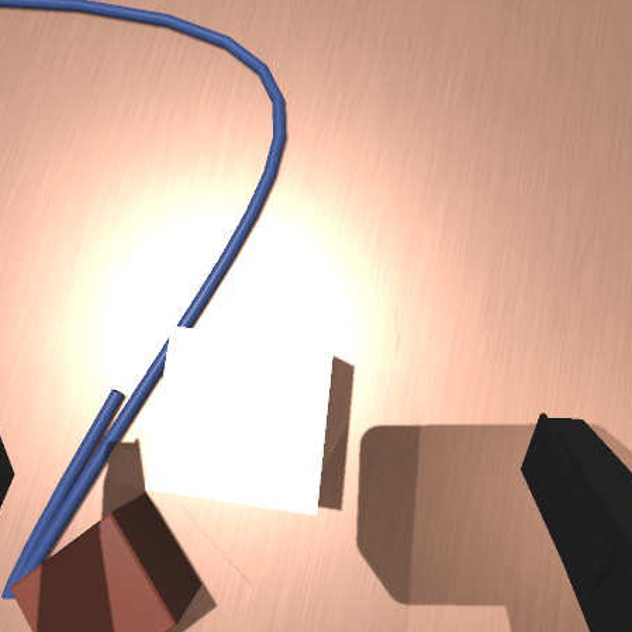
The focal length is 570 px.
- The cube seen at (111, 580) within 3 centimetres of the fingers' ends?
- No
- Point (176, 546) within 3.1 centimetres of the fingers' ends?
- No
- Point (30, 142) within 6 centimetres of the fingers' ends?
- No
- The block seen at (242, 420) within 5 centimetres of the fingers' ends?
- Yes
